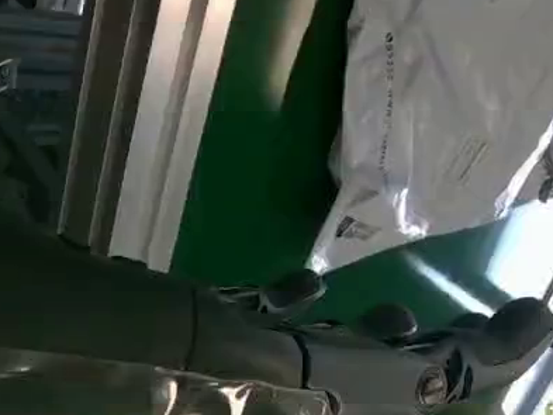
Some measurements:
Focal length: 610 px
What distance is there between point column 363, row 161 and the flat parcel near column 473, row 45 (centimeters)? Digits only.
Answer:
10.8
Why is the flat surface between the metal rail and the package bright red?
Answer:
It isn't red; it's green.
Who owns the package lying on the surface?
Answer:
Can't tell from the photo.
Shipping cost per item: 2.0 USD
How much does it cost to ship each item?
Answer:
2.0 USD
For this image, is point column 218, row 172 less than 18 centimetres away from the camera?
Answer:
Nope.
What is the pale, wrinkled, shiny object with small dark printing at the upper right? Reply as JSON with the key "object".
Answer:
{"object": "plastic mailing bag"}
